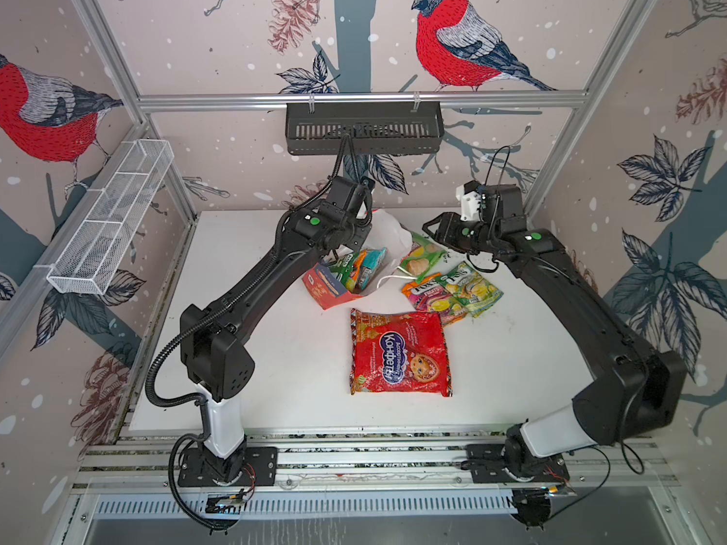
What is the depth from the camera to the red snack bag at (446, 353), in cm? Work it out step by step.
Real span ≈ 20.3 cm
Edges: (440, 311), (453, 395)
Apparent span = √((453 - 440)² + (395 - 311)²) = 85 px
Focal length ≈ 350 px
Depth = focal length · real span / apparent span = 350 · 20.3 / 85 = 83.6 cm
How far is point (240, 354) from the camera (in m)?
0.478
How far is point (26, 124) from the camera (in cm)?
64.8
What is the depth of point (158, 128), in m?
1.017
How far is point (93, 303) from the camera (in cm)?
81.4
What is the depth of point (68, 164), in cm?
74.9
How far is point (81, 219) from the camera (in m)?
0.722
